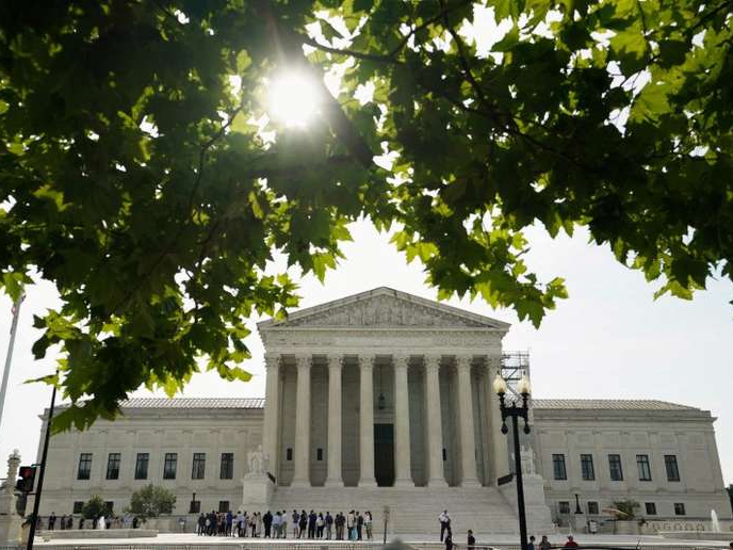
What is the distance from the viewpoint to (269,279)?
27.6ft

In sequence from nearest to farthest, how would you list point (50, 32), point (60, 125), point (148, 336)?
point (50, 32)
point (60, 125)
point (148, 336)

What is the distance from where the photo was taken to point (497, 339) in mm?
51955

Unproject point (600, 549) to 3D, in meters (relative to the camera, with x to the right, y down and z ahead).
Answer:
(2.19, 2.57, 5.99)

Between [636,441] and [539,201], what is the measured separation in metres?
60.8

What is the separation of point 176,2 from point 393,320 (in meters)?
49.1

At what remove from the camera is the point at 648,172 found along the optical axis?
4940 mm

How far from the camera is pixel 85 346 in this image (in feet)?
16.9

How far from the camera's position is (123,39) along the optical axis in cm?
371

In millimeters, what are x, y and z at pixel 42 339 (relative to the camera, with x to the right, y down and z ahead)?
(-2716, 540, 5477)

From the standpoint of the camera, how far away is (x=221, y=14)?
13.3 ft

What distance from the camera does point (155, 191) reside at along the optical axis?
17.6 ft

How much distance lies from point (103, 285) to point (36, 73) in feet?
5.20

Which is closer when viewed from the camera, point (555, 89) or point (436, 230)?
point (555, 89)

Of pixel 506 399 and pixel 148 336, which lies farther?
pixel 506 399

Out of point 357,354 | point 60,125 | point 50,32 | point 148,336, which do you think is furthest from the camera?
point 357,354

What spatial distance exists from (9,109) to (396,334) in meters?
47.7

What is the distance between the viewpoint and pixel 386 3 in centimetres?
456

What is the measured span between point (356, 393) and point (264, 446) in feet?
32.9

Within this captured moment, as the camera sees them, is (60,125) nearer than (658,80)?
Yes

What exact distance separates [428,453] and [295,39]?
48.2 metres

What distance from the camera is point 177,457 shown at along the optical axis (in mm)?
56962

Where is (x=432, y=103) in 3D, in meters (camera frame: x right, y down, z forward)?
(0.46, -1.21, 4.55)
